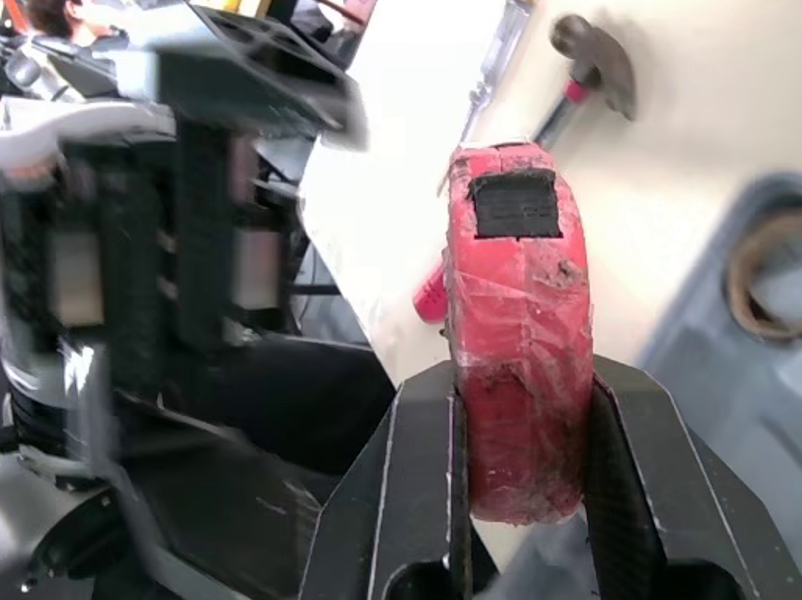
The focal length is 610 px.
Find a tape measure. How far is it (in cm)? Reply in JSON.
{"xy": [520, 326], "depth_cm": 7.7}
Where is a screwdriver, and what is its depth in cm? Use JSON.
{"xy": [496, 53], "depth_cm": 36.6}
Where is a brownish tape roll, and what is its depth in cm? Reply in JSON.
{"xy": [799, 270], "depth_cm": 17.9}
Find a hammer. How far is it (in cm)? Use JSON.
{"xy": [589, 61], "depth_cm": 27.3}
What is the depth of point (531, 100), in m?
0.33
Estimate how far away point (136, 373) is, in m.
0.14
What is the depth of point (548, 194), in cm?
8.4
